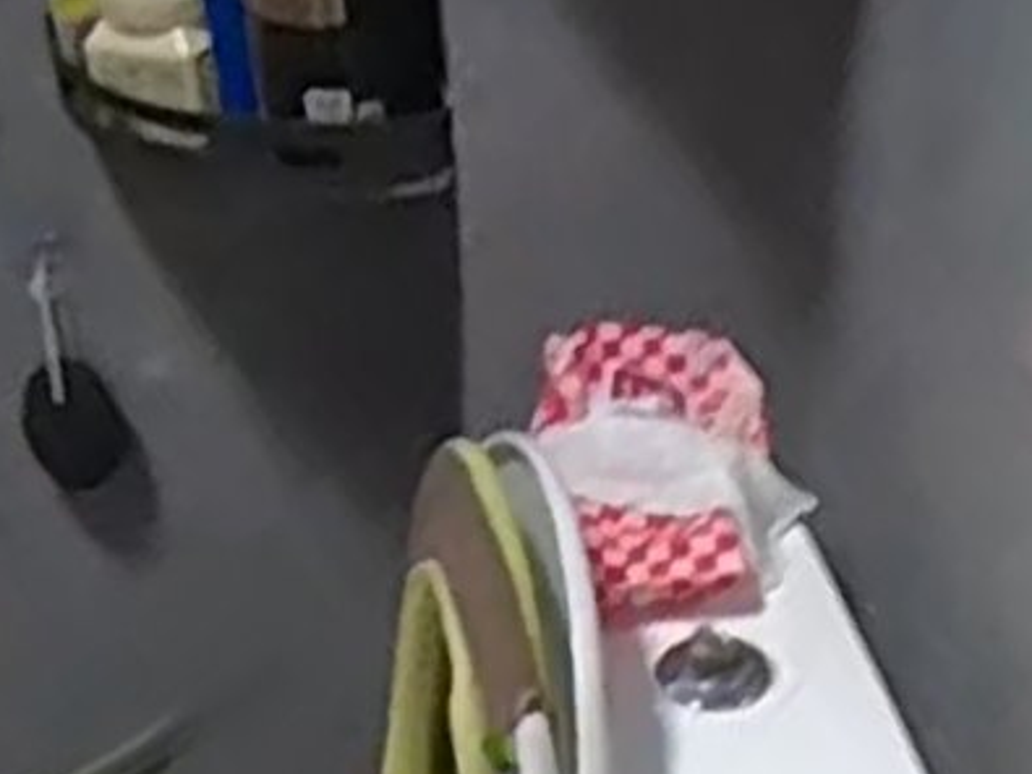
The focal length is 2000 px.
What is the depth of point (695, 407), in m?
1.006
